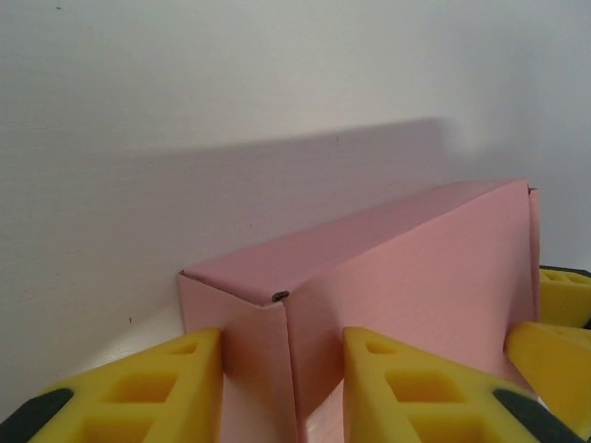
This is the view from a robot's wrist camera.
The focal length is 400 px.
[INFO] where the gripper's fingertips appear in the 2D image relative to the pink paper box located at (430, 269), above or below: Below
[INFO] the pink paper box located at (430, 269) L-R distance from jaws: Right by 2 in
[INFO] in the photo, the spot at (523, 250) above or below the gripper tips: Above
